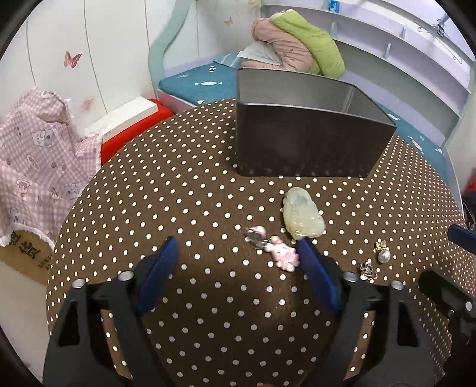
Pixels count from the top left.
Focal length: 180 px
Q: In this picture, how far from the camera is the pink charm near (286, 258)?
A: 0.11 meters
